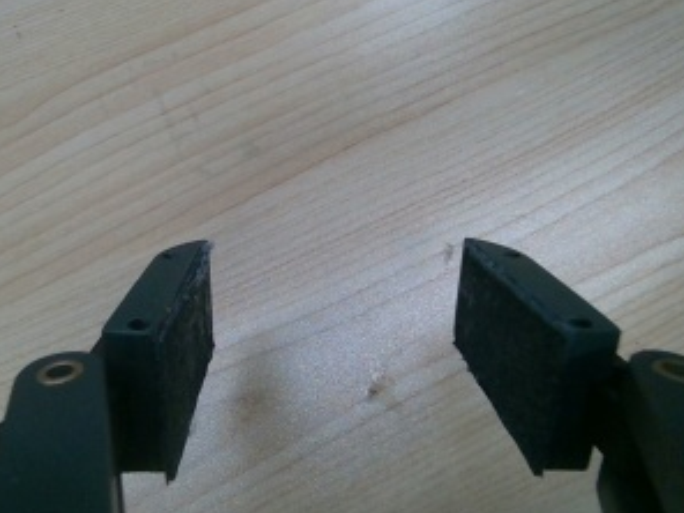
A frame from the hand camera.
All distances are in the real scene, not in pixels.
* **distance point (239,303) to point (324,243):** 0.029m
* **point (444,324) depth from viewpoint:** 0.133m
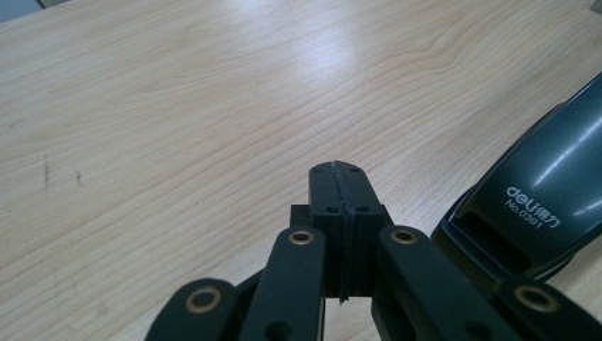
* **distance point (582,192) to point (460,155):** 0.080m
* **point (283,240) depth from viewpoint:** 0.072m
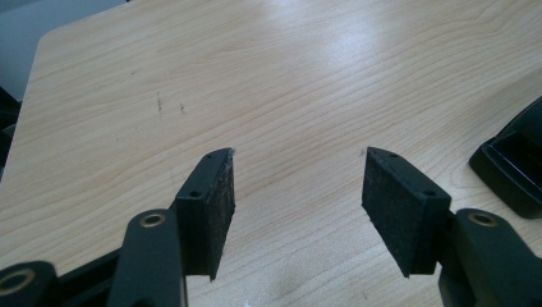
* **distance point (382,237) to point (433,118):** 0.147m
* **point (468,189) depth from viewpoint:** 0.166m
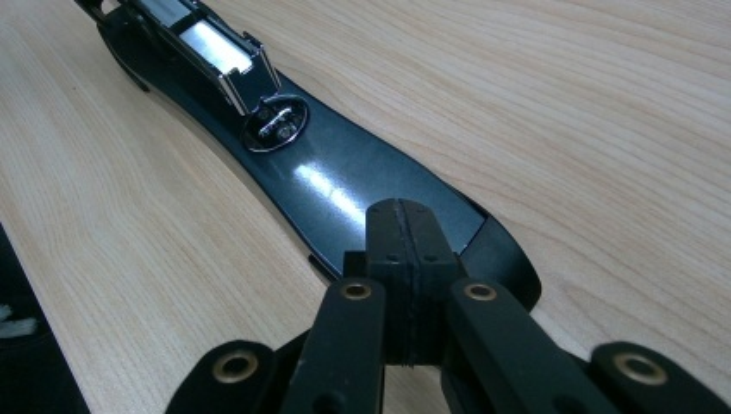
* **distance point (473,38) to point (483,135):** 0.055m
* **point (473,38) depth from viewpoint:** 0.172m
